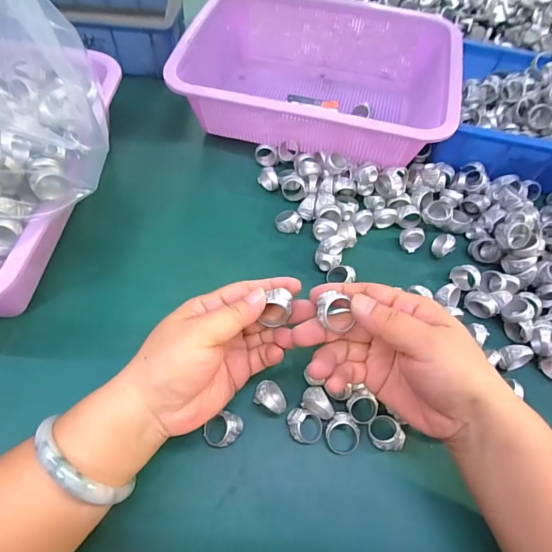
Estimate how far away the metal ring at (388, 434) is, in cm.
29.7
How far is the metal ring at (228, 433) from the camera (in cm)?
28.9
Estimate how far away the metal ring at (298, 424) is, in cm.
29.5
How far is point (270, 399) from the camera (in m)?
0.291
